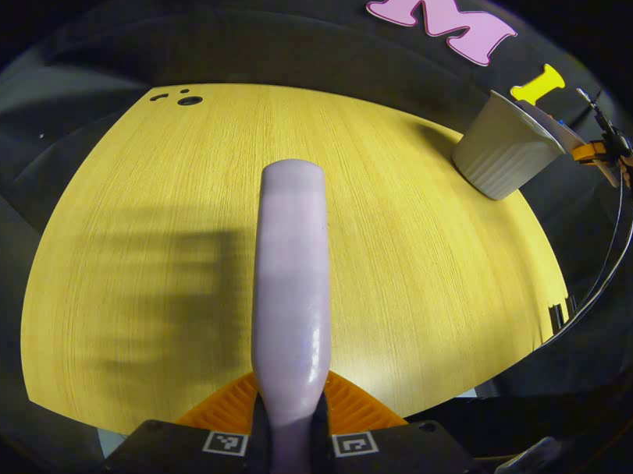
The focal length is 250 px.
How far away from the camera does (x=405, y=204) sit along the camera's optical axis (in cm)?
34.9

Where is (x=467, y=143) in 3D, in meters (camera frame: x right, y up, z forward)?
(0.322, 0.229, 0.420)

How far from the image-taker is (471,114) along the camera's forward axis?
0.600 meters

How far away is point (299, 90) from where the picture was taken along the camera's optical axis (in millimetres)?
506

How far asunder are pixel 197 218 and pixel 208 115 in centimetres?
25.9

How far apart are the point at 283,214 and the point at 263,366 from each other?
0.082m

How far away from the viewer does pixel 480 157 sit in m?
0.398

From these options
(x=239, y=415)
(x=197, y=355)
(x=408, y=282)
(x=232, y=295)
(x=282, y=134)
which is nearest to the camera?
(x=239, y=415)

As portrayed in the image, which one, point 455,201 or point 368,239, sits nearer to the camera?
point 368,239

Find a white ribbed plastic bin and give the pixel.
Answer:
(502, 154)

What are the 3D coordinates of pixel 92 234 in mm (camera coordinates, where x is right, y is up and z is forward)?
(-248, 11, 196)

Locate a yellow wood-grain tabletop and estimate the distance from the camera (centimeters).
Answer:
(414, 284), 27.4 centimeters

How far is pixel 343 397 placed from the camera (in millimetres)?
95

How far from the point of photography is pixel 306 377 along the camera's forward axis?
0.293ft

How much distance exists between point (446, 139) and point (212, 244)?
0.675 m

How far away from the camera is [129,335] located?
0.159 meters

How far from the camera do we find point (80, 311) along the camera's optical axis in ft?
0.491

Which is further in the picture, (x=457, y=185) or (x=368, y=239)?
(x=457, y=185)

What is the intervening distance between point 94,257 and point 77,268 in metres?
0.027
